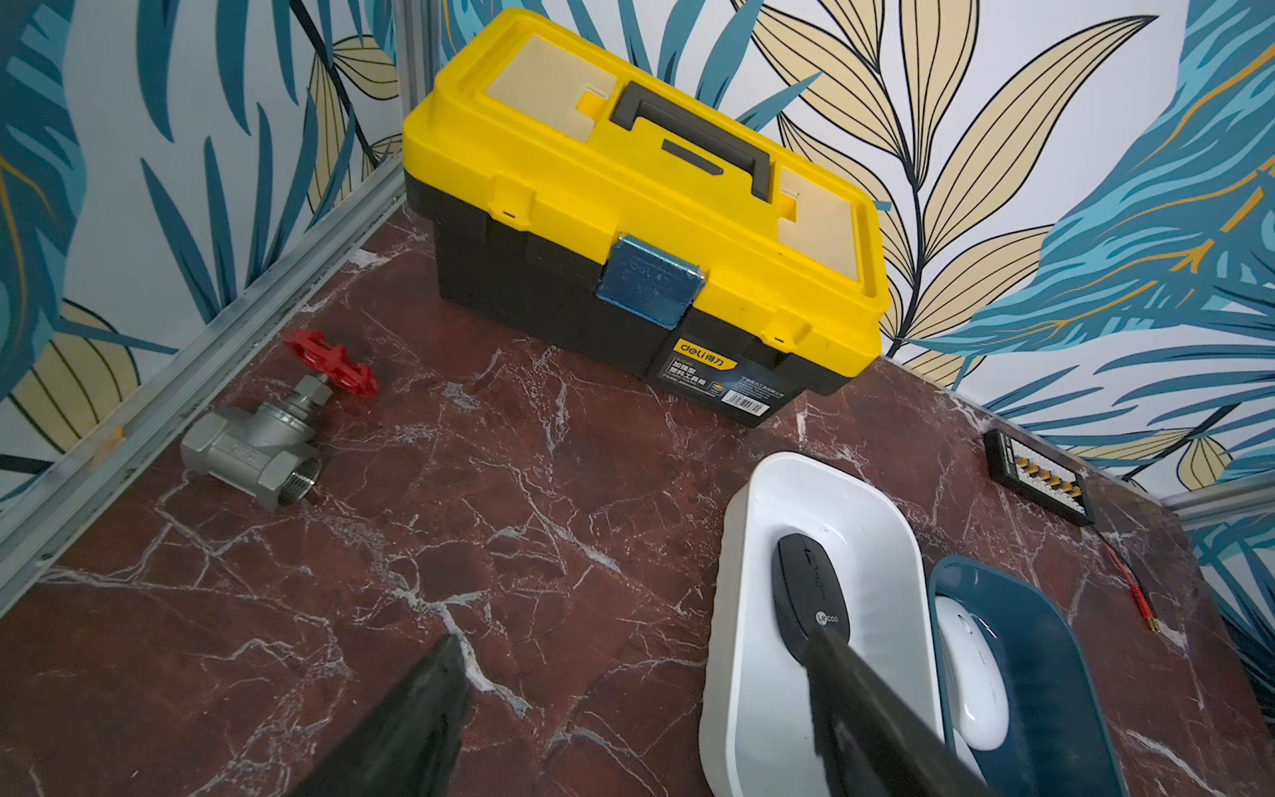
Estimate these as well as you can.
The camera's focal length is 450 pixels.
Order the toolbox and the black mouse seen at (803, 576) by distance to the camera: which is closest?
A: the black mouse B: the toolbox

B

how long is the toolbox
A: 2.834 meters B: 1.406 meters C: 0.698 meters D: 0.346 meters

D

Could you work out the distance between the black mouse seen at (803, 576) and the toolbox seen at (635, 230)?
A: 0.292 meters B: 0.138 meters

A

